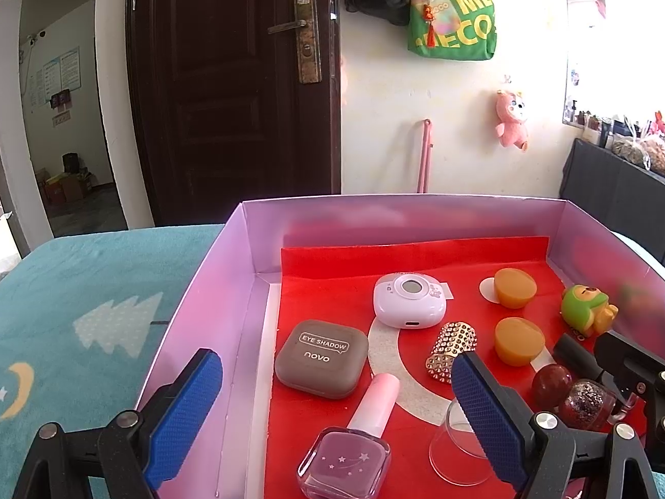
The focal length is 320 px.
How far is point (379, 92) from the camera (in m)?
1.015
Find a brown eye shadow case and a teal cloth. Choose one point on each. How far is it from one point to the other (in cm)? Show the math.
Brown eye shadow case: pixel (321, 360), depth ≈ 17.0 cm
Teal cloth: pixel (71, 276), depth ≈ 27.3 cm
Gap in the image plane ≈ 30.2 cm
Depth gap = 27.3 − 17.0 = 10.3 cm
Distance = √(gap in the image plane² + depth gap²) = √(30.2² + 10.3²) = 31.9 cm
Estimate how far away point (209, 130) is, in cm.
88.9
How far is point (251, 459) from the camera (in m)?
0.134
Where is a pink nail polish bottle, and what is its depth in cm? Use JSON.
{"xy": [341, 473], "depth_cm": 11.0}
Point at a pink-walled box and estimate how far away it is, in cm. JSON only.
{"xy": [228, 309], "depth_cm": 19.3}
